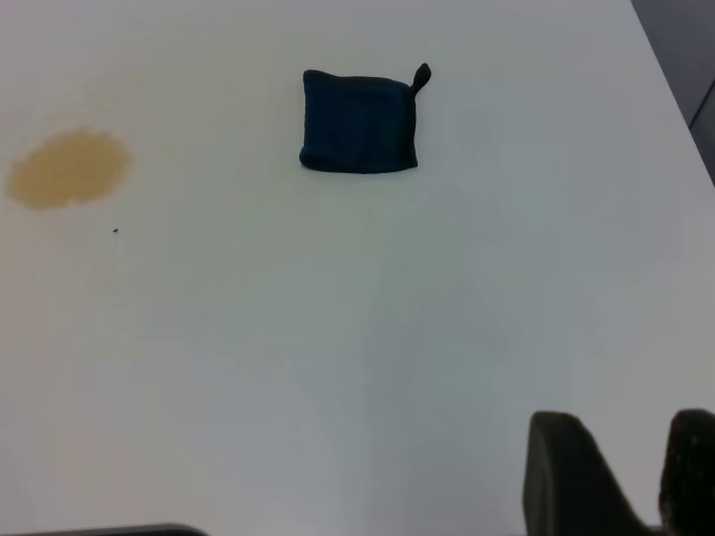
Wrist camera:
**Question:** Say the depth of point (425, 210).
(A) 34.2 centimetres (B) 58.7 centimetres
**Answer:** B

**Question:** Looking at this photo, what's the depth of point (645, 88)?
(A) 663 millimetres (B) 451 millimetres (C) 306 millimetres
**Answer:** A

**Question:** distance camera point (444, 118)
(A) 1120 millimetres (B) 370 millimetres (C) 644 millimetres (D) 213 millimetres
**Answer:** C

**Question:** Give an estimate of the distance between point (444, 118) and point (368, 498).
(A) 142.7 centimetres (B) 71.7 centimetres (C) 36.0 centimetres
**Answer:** C

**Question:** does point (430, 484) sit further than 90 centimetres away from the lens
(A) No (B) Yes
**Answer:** A

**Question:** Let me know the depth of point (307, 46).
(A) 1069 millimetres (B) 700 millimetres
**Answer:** B

